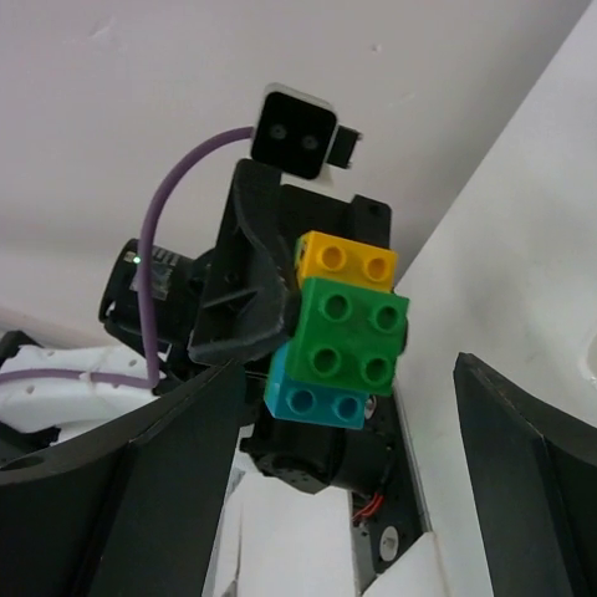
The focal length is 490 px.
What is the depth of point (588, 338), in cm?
22.8
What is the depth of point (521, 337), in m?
0.41
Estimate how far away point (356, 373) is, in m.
0.16
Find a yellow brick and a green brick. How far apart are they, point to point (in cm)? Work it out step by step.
Yellow brick: at (323, 255), depth ≈ 16.5 cm
Green brick: at (348, 341), depth ≈ 15.5 cm
Difference across the image ≈ 2.9 cm
Depth difference = 16.5 − 15.5 = 1.0 cm
Distance = √(difference across the image² + depth difference²) = √(2.9² + 1.0²) = 3.1 cm
